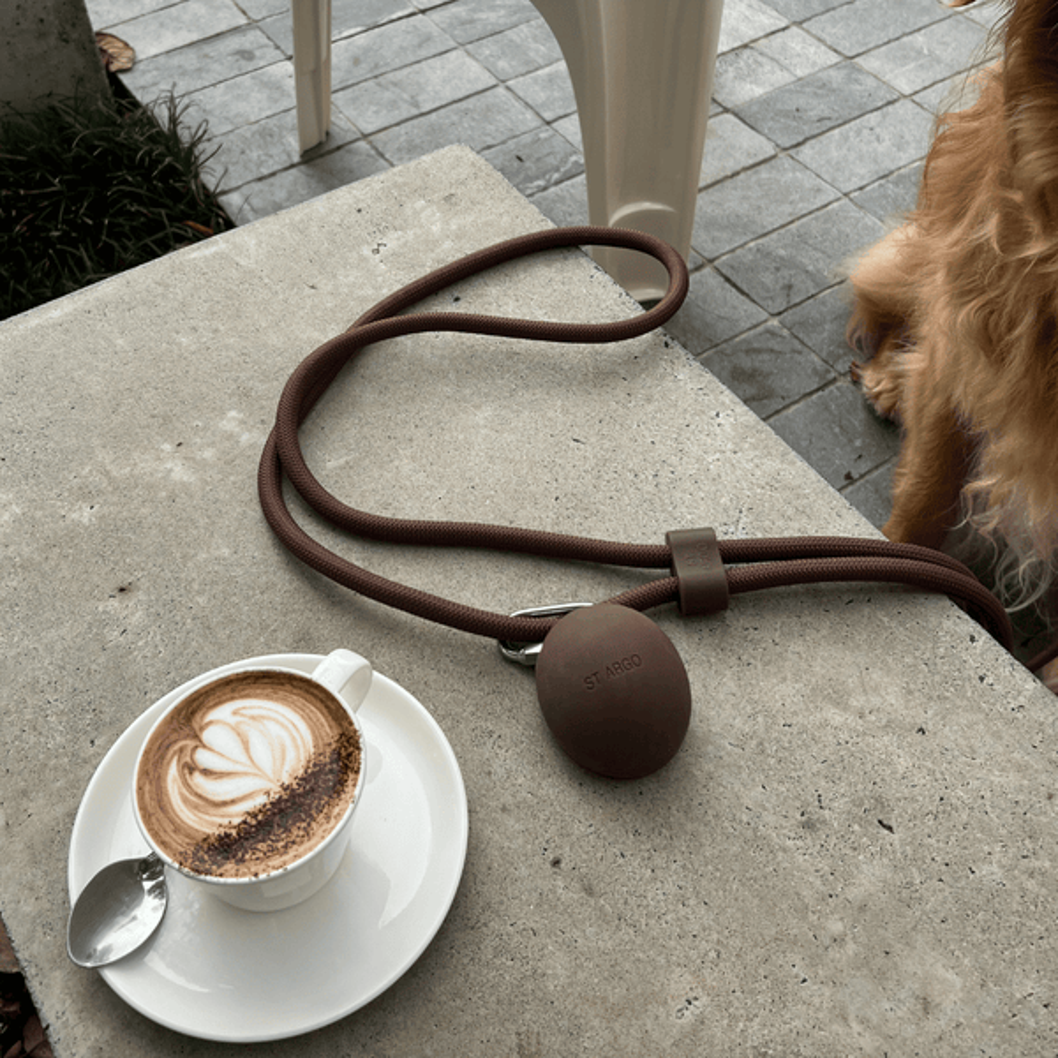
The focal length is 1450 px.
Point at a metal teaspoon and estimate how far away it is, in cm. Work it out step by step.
Position in the image: (117, 910)
Opposite edges: (74, 961), (159, 859)
Apparent size = √((159 - 74)² + (961 - 859)²) = 133 px
Physical size ≈ 4.8 cm
Distance = focal length · physical size / apparent size = 1450 · 4.8 / 133 = 52.3 cm
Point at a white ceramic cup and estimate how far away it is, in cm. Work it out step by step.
Position in the image: (332, 845)
Opposite edges: (242, 907), (334, 651)
Apparent size = √((334 - 242)² + (907 - 651)²) = 272 px
Physical size ≈ 9.5 cm
Distance = focal length · physical size / apparent size = 1450 · 9.5 / 272 = 50.6 cm
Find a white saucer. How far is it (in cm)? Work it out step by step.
Position in the image: (305, 937)
Opposite edges: (111, 986), (464, 796)
Apparent size = √((464 - 111)² + (986 - 796)²) = 401 px
Physical size ≈ 14.4 cm
Distance = focal length · physical size / apparent size = 1450 · 14.4 / 401 = 52.1 cm
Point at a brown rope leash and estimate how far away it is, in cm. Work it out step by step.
Position in the image: (655, 593)
Opposite edges: (279, 402), (998, 603)
Apparent size = √((998 - 279)² + (603 - 402)²) = 747 px
Physical size ≈ 32.6 cm
Distance = focal length · physical size / apparent size = 1450 · 32.6 / 747 = 63.3 cm
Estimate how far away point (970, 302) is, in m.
0.71
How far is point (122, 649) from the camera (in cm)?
61.4
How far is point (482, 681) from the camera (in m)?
0.61
